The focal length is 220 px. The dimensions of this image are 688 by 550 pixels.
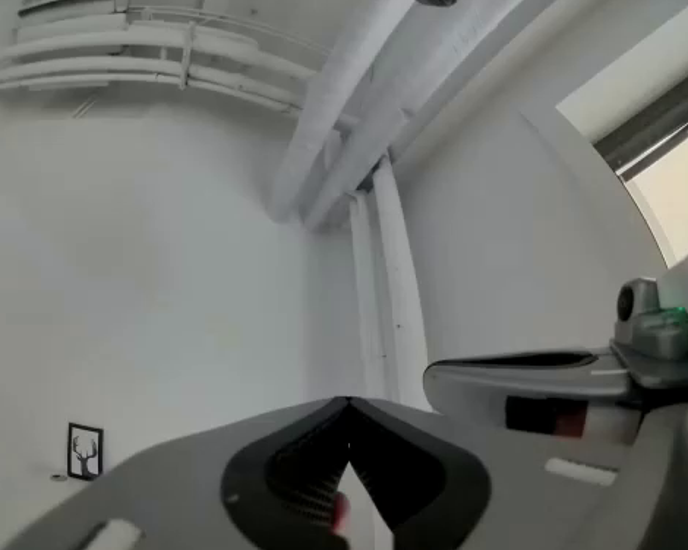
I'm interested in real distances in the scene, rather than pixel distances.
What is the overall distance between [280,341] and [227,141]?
1336mm

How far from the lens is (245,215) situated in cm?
111.3

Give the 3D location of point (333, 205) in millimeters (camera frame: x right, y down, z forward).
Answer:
(-56, -358, 1111)

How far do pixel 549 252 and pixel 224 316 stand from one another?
1.197 metres

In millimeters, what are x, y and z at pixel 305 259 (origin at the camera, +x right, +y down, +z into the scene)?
(-210, -84, 1183)

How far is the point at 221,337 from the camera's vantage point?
833 millimetres

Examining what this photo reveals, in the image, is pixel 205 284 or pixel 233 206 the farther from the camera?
pixel 233 206

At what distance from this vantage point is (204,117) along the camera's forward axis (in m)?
1.255

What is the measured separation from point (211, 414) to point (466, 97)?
5.184 feet

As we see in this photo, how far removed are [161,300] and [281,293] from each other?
0.537 m

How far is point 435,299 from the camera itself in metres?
0.849

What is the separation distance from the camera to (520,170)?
0.590 m

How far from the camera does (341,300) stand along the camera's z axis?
1190 mm

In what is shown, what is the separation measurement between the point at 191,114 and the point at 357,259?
5.289 ft

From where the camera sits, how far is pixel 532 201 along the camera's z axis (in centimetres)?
55.9

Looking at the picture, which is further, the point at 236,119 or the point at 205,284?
the point at 236,119

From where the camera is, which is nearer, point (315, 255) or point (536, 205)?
point (536, 205)

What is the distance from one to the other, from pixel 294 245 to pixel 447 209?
2.558 feet

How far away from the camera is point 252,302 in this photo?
3.141 ft

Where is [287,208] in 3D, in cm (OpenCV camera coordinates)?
(-29.4, -35.1, 112.0)

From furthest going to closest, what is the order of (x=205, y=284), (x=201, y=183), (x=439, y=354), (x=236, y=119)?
(x=236, y=119) → (x=201, y=183) → (x=205, y=284) → (x=439, y=354)

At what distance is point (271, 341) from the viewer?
36.47 inches

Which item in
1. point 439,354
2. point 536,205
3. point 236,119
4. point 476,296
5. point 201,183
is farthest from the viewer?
point 236,119
